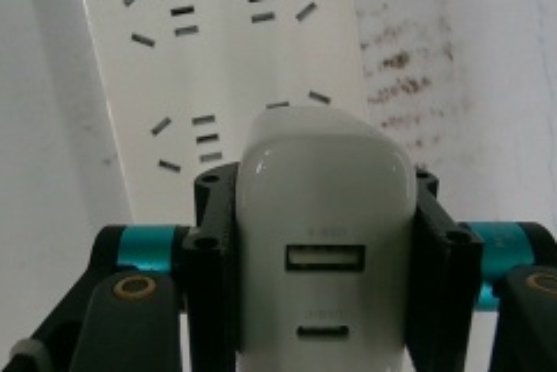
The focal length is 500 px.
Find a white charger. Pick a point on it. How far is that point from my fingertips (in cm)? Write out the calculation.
Where the fingertips would meet: at (297, 204), depth: about 11.2 cm
White charger: at (324, 186), depth: about 8.1 cm
Ahead = object depth - fingertip depth = 8.1 - 11.2 = -3.1 cm
Right of the fingertips: about 0.2 cm
Down from the fingertips: about -0.5 cm
Straight-line distance = sqrt(ahead^2 + right^2 + down^2) = sqrt((-3.1)^2 + 0.2^2 + (-0.5)^2) = 3.1 cm
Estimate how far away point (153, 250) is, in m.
0.085
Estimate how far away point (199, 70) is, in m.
0.164
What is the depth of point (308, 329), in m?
0.087
